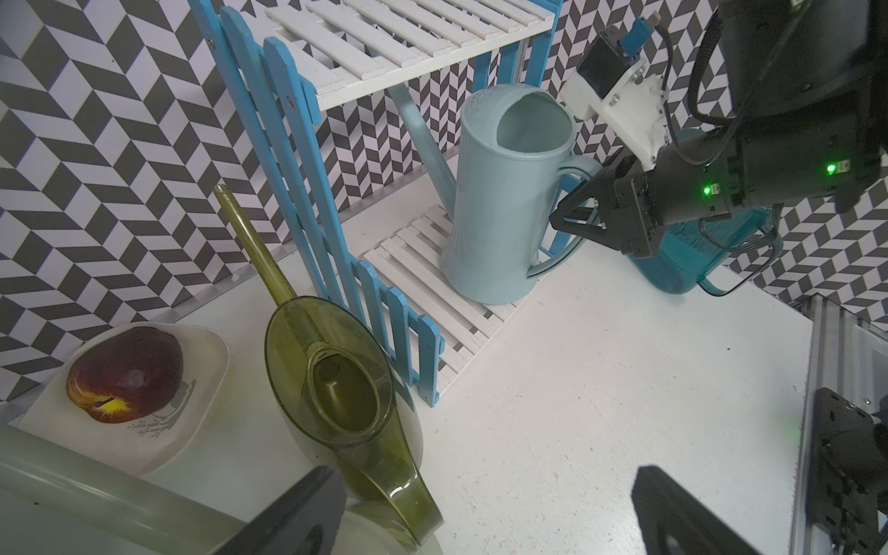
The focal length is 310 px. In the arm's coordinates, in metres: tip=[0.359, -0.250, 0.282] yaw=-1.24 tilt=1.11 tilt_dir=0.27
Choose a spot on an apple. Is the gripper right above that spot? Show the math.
Apple: pixel (126, 375)
Going straight down, the gripper lands at: (435, 501)
Error right in the picture ≈ -0.284 m
Error up in the picture ≈ 0.092 m
Picture right, in the arm's axes = (cos(yaw), sin(yaw)) = (cos(-1.24), sin(-1.24)) = (0.325, -0.946)
Picture up, in the arm's axes = (-sin(yaw), cos(yaw)) = (0.946, 0.325)
Move = error right × picture right + error up × picture up = -0.284 × (0.325, -0.946) + 0.092 × (0.946, 0.325) = (-0.005, 0.299) m
New position = tip + move = (0.359, -0.250) + (-0.005, 0.299) = (0.354, 0.049) m
Length of the move = √((-0.005)² + 0.299²) = 0.299 m
Lined up (within 0.02 m)? 0.299 ≥ 0.02, so no
